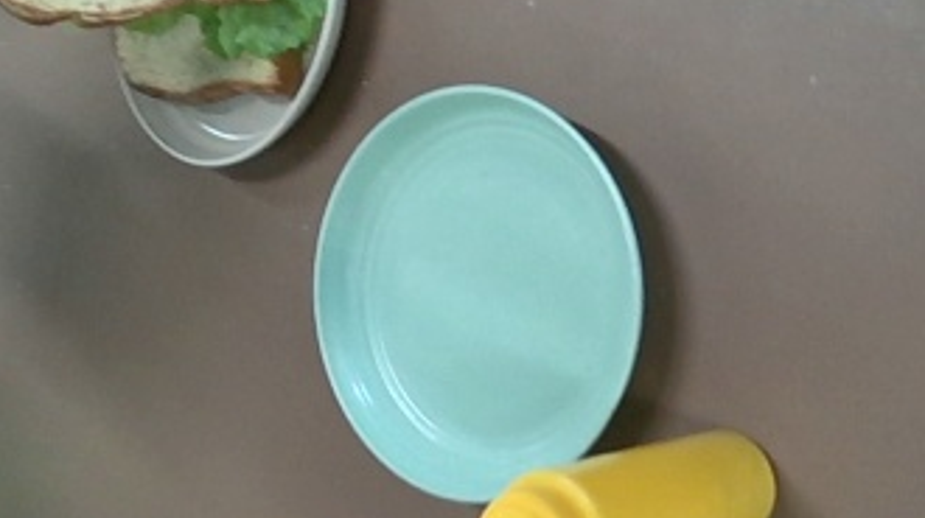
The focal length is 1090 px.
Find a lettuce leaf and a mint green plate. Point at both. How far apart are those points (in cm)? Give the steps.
Lettuce leaf: at (276, 26), depth ~ 57.9 cm
Mint green plate: at (475, 250), depth ~ 53.6 cm
Difference across the image ~ 16.5 cm
Depth difference = 57.9 - 53.6 = 4.3 cm
Total distance = sqrt(difference across the image**2 + depth difference**2) = sqrt(16.5**2 + 4.3**2) = 17.1 cm
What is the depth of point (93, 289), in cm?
74.4
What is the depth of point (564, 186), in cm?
49.9
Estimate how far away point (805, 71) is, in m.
0.437
